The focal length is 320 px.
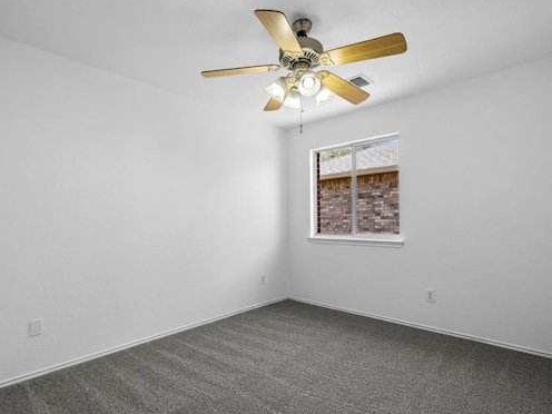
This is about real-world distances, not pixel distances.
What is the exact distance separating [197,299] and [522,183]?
131 inches

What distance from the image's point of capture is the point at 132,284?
117 inches

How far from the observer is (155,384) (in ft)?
7.38

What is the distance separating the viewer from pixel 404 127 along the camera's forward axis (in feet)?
11.7

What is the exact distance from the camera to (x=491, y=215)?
2948mm

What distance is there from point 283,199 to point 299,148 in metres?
0.77

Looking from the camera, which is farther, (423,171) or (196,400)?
(423,171)

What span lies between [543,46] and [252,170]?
3015mm

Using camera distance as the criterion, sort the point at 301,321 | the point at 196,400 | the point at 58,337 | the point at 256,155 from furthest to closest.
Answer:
the point at 256,155 → the point at 301,321 → the point at 58,337 → the point at 196,400

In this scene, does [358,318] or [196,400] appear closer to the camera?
[196,400]

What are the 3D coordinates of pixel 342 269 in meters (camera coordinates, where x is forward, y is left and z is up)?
(4.04, -0.84, -0.80)

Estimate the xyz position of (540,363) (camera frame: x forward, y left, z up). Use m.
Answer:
(2.52, -2.11, -1.25)

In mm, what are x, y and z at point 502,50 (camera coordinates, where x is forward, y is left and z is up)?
(2590, -1801, 1241)

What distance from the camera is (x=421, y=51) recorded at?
2582 millimetres

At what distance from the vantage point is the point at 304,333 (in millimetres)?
3251

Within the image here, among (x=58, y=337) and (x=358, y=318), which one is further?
(x=358, y=318)

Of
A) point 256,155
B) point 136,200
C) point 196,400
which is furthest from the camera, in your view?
point 256,155

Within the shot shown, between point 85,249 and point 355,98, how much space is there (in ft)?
8.32

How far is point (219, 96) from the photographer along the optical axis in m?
3.44

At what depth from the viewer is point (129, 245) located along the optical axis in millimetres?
2979

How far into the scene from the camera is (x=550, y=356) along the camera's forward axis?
261cm

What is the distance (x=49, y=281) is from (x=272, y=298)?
266 cm

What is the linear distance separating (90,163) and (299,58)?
6.41 feet
